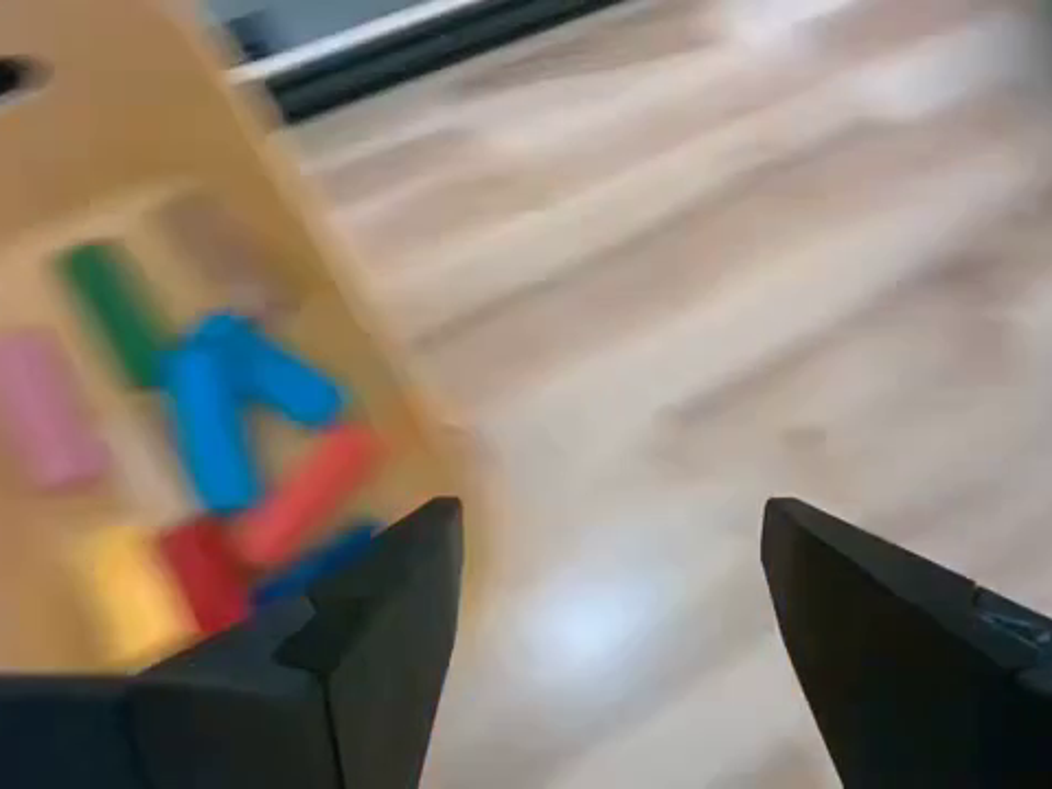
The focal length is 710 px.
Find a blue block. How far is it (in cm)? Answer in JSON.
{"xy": [202, 386], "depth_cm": 32.2}
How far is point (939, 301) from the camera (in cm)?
42.3
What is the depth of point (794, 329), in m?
0.405
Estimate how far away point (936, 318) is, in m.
0.421
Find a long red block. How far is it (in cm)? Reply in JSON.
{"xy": [334, 470], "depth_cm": 33.3}
